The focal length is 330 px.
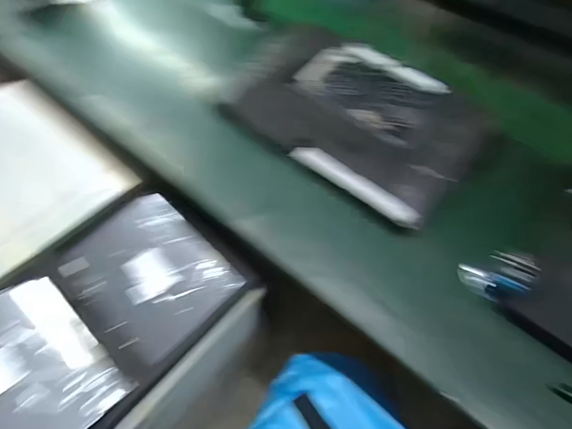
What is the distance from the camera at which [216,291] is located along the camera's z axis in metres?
0.502

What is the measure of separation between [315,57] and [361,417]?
1.867 feet

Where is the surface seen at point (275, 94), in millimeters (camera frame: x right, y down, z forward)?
(-17, -189, 514)

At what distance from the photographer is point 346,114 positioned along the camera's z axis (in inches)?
19.14

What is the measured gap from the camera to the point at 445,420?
0.501 meters

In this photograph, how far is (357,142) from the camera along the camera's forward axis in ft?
1.537

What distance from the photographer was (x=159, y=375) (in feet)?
1.452

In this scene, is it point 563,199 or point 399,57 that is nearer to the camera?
point 563,199

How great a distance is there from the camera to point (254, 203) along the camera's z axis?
493 millimetres

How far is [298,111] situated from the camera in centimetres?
49.7

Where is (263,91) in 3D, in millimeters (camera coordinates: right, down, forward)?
(-36, -195, 521)

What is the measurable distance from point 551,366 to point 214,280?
435 millimetres

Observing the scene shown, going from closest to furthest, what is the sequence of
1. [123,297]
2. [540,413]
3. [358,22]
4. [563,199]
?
[540,413], [563,199], [123,297], [358,22]

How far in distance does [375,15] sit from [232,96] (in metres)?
0.273

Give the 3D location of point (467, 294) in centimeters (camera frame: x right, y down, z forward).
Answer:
(22.6, 9.9, 40.7)

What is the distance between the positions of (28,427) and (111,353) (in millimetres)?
110

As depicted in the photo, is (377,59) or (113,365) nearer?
(113,365)

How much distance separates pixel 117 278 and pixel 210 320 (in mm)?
165

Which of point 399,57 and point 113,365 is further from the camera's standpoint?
point 399,57

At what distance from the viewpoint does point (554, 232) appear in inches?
16.66

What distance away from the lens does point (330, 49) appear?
0.565 metres

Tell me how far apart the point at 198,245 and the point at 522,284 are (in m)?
0.447

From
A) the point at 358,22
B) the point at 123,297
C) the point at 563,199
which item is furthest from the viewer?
the point at 358,22
